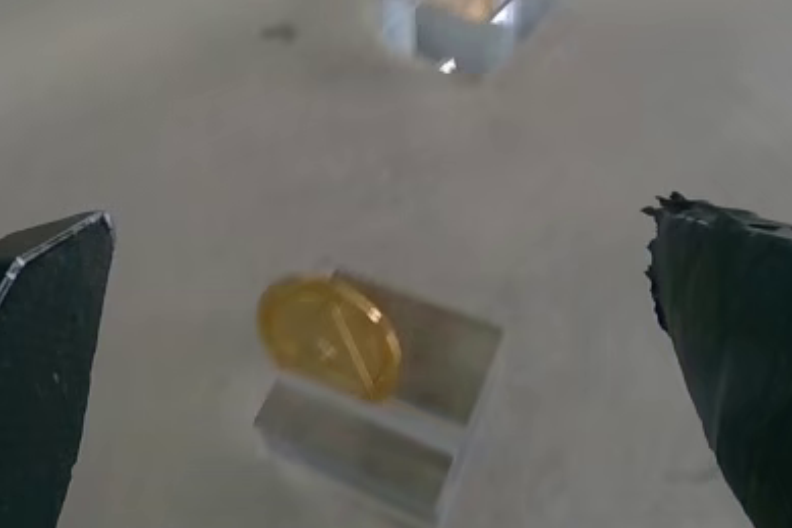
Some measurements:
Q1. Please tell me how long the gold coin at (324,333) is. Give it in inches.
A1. 0.9

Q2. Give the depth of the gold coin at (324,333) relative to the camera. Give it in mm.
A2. 127

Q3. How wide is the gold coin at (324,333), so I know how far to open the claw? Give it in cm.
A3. 1.7

